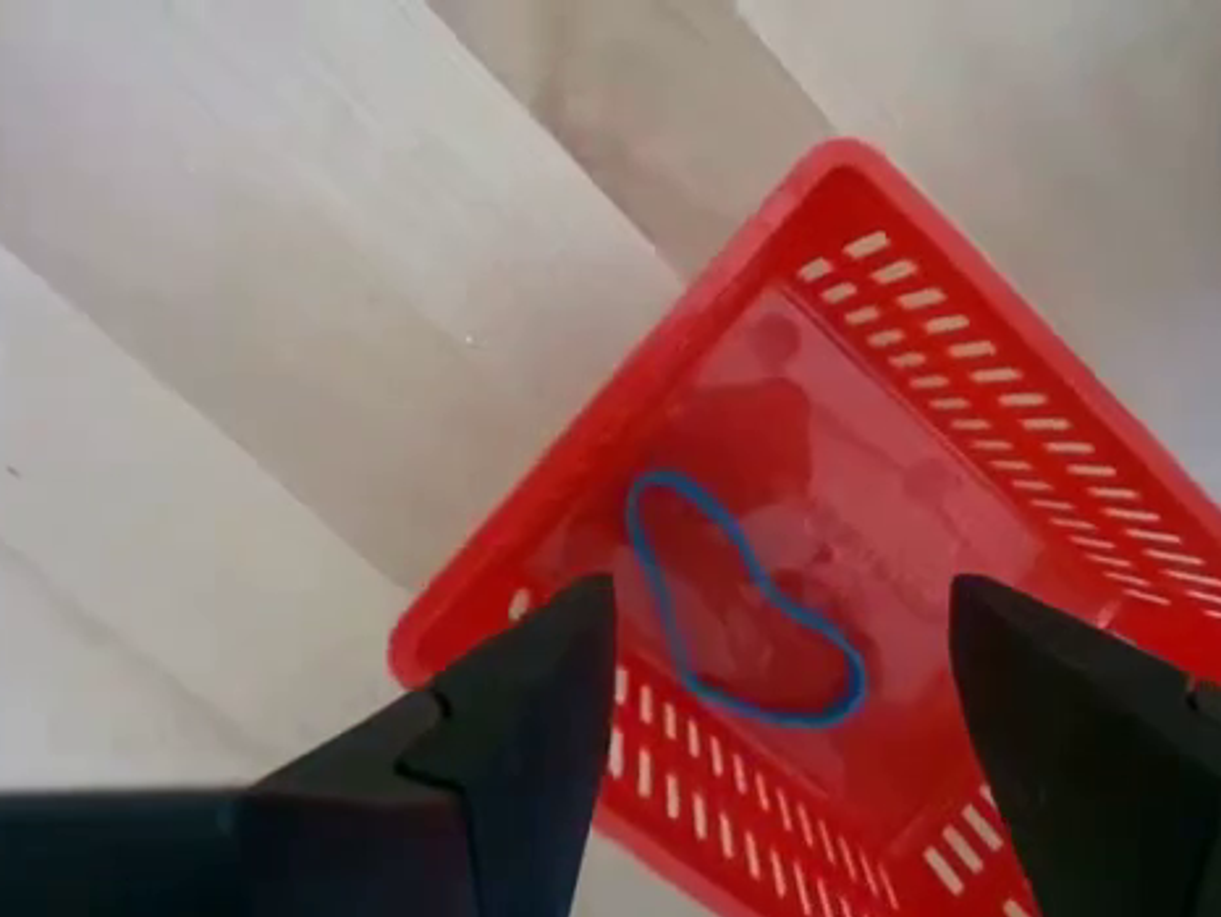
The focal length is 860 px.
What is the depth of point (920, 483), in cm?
20.3
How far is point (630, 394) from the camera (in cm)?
13.1
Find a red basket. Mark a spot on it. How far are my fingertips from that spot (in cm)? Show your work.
Where the fingertips would meet: at (797, 614), depth ≈ 10.9 cm
Red basket: at (855, 389), depth ≈ 19.6 cm
Ahead = object depth - fingertip depth = 19.6 - 10.9 = 8.7 cm
Right of the fingertips ≈ 2.2 cm
Down from the fingertips ≈ -3.7 cm
Straight-line distance = sqrt(ahead^2 + right^2 + down^2) = sqrt(8.7^2 + 2.2^2 + (-3.7)^2) = 9.7 cm
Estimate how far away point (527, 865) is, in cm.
7.1
